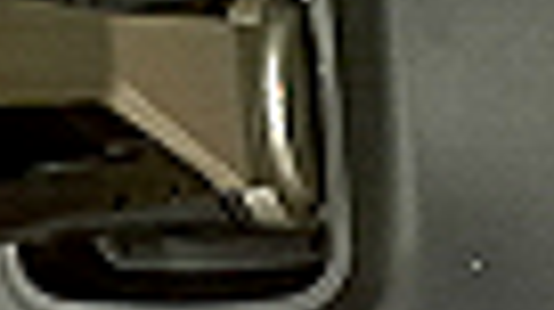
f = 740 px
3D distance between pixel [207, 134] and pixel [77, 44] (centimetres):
8.8
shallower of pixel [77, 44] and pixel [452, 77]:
pixel [77, 44]
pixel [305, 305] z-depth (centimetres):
37.6
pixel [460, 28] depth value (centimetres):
37.3
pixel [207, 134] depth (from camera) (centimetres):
32.3
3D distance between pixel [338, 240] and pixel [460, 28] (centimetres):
12.6
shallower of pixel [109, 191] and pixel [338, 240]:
pixel [109, 191]
